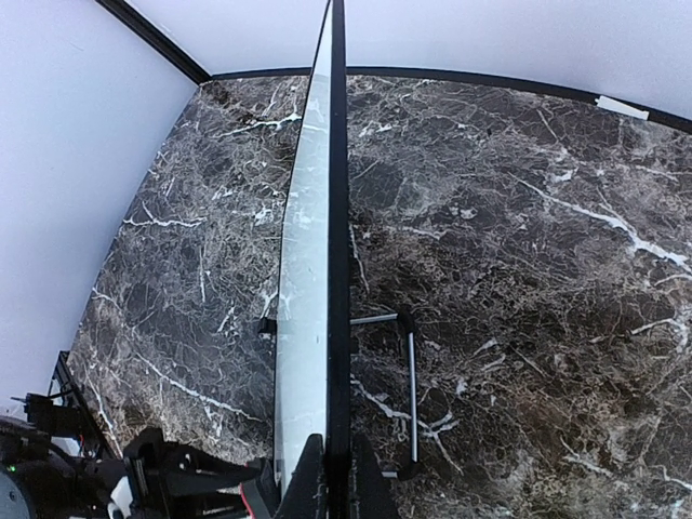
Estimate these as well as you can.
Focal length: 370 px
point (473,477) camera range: 26.4 centimeters
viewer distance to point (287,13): 45.7 centimeters
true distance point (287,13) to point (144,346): 55.2 centimeters
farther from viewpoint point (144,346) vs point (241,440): point (144,346)
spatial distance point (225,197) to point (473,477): 48.0 centimeters
